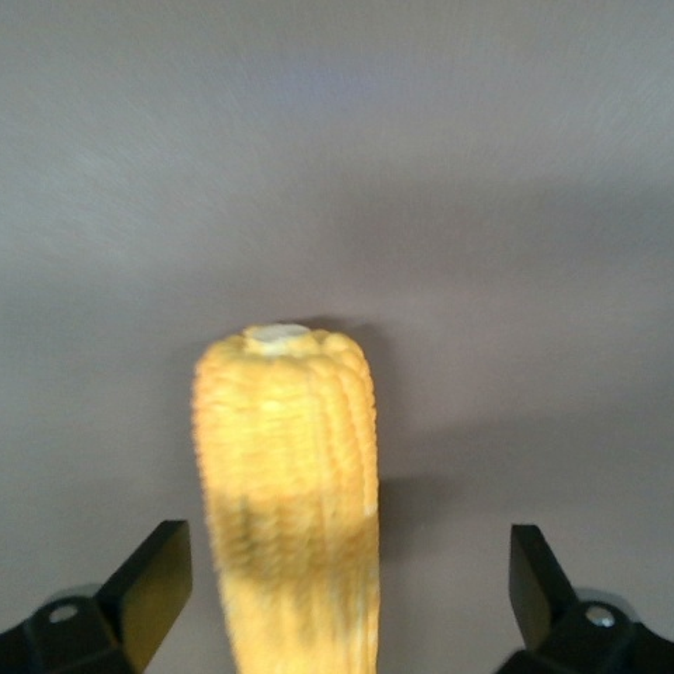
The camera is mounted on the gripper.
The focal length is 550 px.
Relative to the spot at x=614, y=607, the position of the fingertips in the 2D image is higher.
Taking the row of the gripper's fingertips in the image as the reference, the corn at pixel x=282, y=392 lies above it.
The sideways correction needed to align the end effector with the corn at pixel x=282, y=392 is 1.7 cm to the left.
